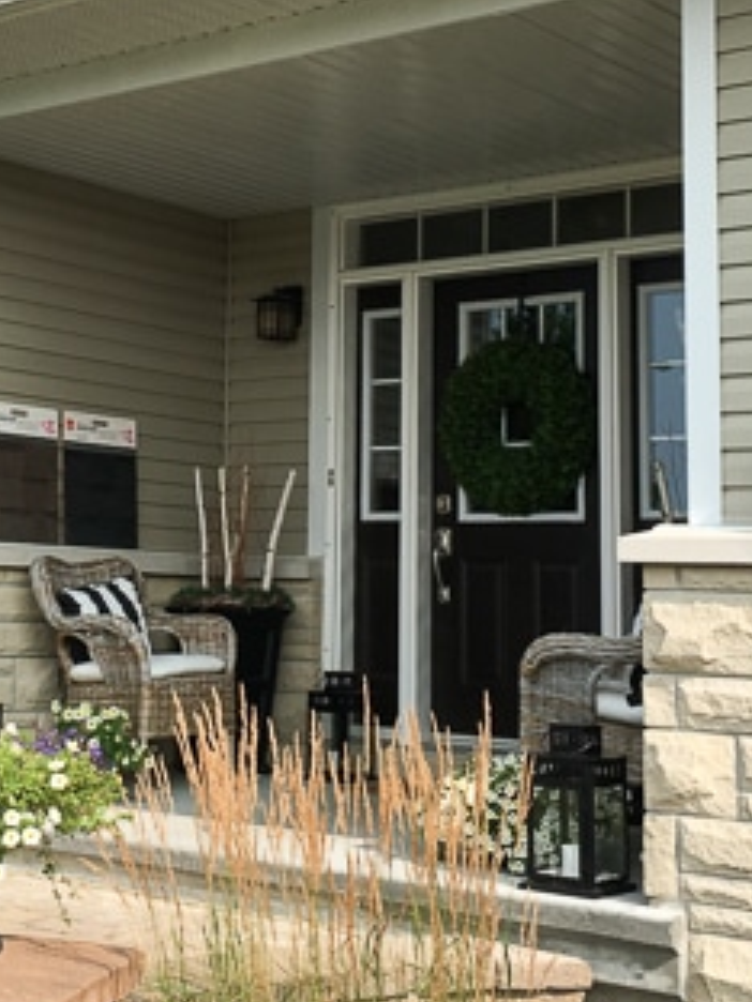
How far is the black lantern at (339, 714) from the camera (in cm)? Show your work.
Edges: (331, 670), (337, 758)
True size ≈ 33.8 cm
Size in the image = sqrt((337 - 331)^2 + (758 - 670)^2) = 88 px
Focal length ≈ 1810 px
Depth = focal length * true size / size in the image = 1810 * 33.8 / 88 = 695.2 cm
